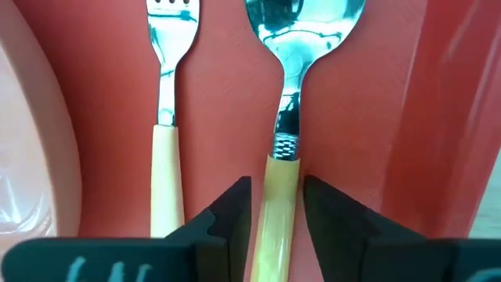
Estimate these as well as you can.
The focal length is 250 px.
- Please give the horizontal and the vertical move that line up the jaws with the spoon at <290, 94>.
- right by 0.4 centimeters, up by 3.9 centimeters
